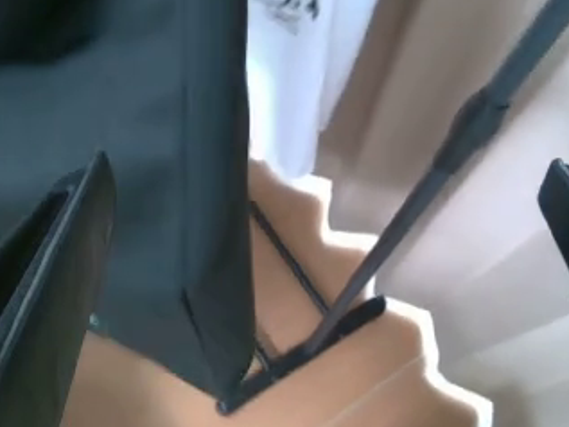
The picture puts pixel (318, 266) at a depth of one thousand two hundred twenty-five millimetres.
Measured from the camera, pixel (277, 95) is eight hundred eighty-one millimetres away.
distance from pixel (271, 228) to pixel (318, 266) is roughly one hundred twenty-eight millimetres
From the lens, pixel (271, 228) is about one thousand two hundred forty-seven millimetres away.
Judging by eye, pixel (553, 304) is eight hundred twenty-six millimetres from the camera.
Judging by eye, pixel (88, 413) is one thousand fifty-five millimetres from the camera.
